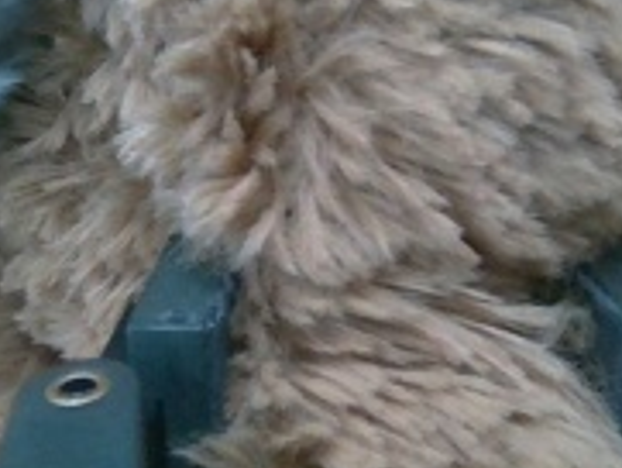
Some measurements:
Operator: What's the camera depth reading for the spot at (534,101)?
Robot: approx. 78 mm
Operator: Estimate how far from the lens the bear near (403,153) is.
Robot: approx. 78 mm
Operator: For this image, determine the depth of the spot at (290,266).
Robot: approx. 78 mm
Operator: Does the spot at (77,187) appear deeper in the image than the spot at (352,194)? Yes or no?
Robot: yes
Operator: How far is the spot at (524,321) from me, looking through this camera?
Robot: approx. 78 mm
